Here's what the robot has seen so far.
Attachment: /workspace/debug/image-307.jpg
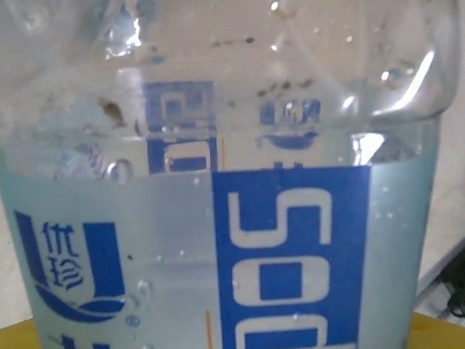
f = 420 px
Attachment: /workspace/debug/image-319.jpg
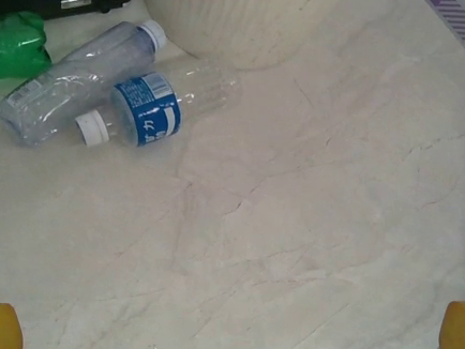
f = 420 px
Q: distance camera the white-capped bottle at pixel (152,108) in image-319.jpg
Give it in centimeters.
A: 37.8 cm
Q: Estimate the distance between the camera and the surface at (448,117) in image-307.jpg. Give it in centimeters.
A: 46.6 cm
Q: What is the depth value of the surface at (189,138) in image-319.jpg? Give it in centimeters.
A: 44.5 cm
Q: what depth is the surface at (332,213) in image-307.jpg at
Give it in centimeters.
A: 5.1 cm
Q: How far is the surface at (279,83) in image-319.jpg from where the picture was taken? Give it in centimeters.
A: 50.4 cm
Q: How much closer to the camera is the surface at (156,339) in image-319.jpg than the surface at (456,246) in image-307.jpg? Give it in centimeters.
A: 7.0 cm
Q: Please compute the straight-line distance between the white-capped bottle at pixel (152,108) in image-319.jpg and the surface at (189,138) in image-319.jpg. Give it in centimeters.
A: 7.6 cm
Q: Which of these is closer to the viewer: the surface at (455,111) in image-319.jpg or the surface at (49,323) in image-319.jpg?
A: the surface at (49,323) in image-319.jpg
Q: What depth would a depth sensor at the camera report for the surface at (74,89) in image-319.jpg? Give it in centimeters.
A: 37.8 cm
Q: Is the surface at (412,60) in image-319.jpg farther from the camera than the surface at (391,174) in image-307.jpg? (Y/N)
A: Y
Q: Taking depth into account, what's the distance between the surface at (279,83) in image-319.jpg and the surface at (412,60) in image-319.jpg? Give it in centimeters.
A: 21.5 cm
